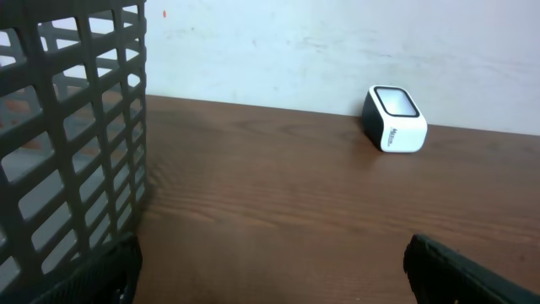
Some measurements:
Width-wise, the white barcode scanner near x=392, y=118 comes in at 11.7 centimetres.
